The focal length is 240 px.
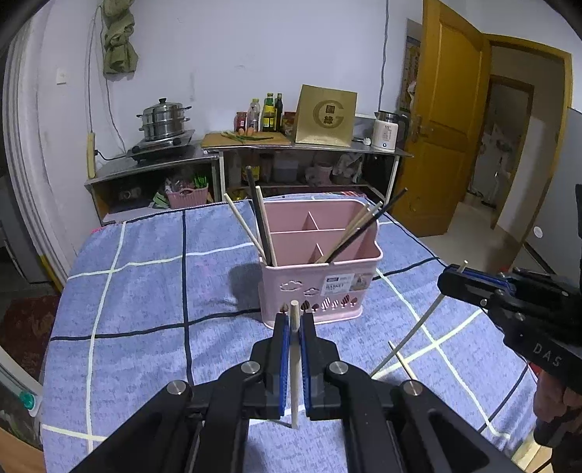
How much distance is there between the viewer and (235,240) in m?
0.465

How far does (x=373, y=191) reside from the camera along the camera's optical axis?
159.0 cm

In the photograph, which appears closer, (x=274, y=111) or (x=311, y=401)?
(x=311, y=401)

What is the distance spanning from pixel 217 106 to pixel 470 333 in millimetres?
1608

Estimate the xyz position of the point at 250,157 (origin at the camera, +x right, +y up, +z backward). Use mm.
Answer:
(-252, 491, -1422)

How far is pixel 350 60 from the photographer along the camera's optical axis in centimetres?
128.6

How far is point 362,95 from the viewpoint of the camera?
1455 millimetres

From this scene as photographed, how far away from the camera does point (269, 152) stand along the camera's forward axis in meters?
1.442

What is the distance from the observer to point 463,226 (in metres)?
2.155

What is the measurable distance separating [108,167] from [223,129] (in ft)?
2.469

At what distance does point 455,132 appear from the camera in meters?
1.341

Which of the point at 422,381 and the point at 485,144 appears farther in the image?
the point at 485,144

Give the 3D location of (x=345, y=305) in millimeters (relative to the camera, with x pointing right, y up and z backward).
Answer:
(74, -94, -313)

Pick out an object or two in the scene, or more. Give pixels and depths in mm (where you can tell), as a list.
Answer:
- pink divided basket (291, 273): 256 mm
- yellow door (446, 114): 1244 mm
- blue checked tablecloth (143, 297): 322 mm
- metal shelf (151, 168): 965 mm
- pale wooden chopstick (295, 367)

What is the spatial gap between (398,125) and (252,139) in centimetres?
81.1

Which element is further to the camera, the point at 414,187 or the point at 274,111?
the point at 414,187

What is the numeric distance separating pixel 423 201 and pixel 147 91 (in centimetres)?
208.0

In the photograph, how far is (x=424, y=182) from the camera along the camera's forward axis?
151.8 centimetres
